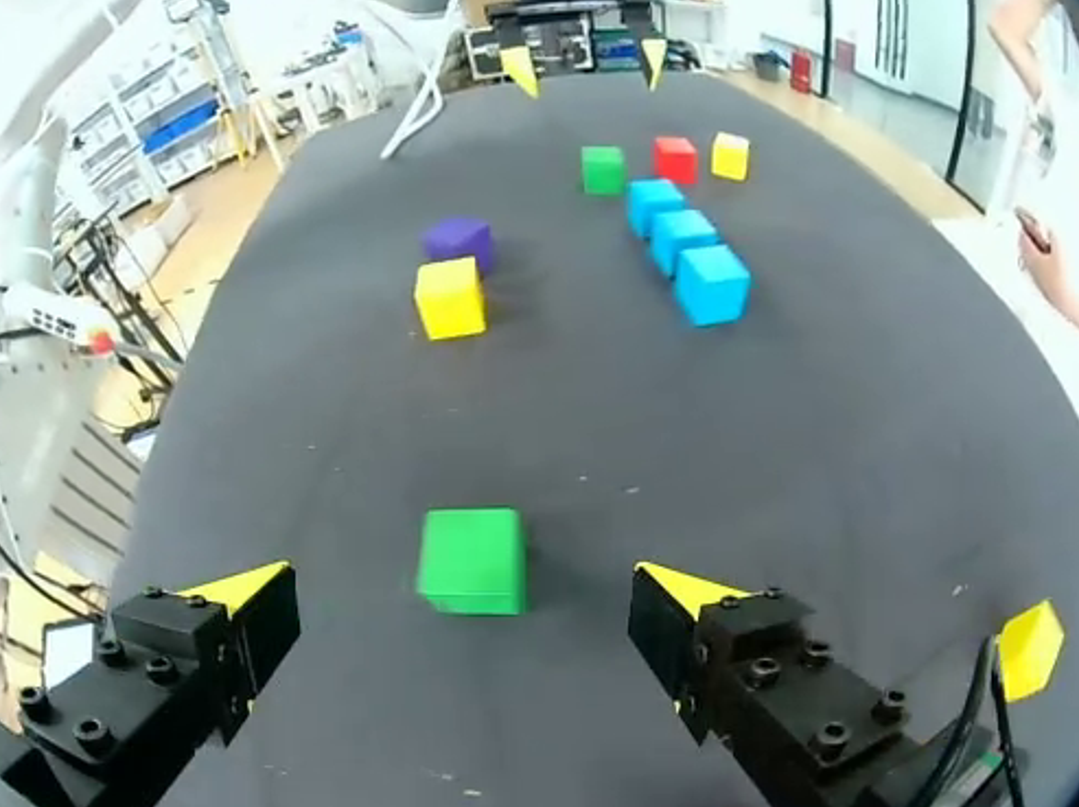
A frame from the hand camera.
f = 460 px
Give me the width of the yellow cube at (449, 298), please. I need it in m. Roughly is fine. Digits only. 0.03
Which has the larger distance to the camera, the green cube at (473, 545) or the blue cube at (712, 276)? blue cube
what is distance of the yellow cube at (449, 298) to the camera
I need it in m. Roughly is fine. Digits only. 0.23
